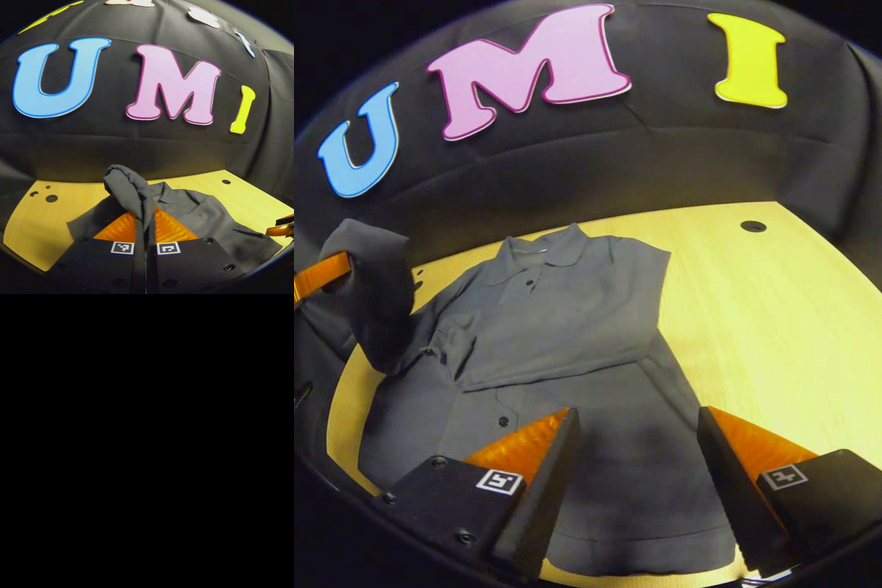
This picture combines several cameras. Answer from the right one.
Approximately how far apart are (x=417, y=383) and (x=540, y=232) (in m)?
0.462

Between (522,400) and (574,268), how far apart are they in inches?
10.91

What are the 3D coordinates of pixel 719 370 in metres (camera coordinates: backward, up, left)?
(-0.233, -0.088, -0.132)

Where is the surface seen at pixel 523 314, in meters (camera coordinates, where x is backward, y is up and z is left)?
(-0.393, -0.034, 0.099)

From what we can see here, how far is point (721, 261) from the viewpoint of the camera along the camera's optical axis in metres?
0.378

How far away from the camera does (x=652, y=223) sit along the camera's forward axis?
1.757 feet

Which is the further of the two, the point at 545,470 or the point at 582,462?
the point at 582,462

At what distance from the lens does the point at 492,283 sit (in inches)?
19.92

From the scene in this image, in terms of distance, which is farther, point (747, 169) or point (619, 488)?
point (747, 169)

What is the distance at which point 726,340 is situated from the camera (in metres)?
0.259

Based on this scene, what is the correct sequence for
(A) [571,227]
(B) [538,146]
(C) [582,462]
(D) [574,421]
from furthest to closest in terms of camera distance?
(A) [571,227] > (B) [538,146] > (C) [582,462] > (D) [574,421]

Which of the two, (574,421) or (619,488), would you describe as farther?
(619,488)

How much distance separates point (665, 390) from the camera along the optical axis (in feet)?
0.756

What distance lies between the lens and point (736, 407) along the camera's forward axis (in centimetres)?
19.4

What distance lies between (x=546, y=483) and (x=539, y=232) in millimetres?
611

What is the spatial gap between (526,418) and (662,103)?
580mm

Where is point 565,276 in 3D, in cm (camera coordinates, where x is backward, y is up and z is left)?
(-44.9, 3.3, 3.9)

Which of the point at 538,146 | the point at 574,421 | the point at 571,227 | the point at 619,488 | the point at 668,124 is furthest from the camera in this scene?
the point at 571,227

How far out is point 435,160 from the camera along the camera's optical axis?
420mm

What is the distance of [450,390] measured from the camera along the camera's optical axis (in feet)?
0.992

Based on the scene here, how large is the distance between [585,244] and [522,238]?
0.193m

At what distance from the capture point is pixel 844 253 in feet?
1.401

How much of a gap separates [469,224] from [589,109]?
40.6 centimetres
